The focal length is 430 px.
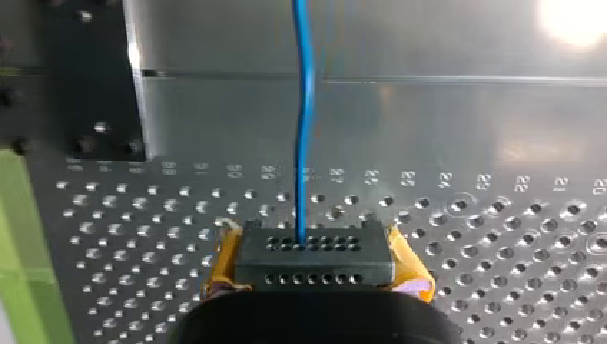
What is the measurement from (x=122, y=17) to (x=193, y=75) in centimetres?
4.3

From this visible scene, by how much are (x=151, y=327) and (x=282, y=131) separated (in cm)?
18.1

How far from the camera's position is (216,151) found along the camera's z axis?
248mm

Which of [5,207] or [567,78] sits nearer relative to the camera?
[567,78]

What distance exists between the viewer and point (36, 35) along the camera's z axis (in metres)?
0.233

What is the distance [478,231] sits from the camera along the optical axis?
9.78 inches

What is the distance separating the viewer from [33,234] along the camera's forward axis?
0.950ft

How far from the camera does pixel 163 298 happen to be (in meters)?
0.299

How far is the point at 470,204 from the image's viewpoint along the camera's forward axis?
0.242m

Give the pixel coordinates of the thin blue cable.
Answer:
(304, 108)

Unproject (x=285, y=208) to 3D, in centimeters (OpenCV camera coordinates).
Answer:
(-1.2, 1.5, 25.8)

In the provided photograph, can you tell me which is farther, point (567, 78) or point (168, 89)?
point (168, 89)

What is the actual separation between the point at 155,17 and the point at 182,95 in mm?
40

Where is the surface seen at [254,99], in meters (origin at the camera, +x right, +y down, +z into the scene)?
(-0.028, -0.046, 0.233)

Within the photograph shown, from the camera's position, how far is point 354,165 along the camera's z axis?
0.791 ft

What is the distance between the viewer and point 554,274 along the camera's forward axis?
254 millimetres

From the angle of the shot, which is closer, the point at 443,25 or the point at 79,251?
the point at 443,25

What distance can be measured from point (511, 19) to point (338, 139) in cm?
10.0
